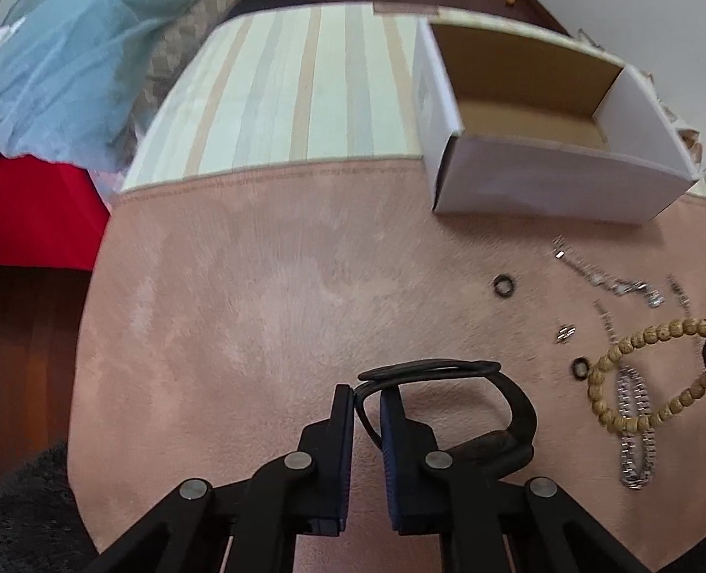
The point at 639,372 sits 15.6 centimetres from the camera.
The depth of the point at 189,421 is 16.4 centimetres.
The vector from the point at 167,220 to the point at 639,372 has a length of 33.4 centimetres.
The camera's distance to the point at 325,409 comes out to 16.5 centimetres.
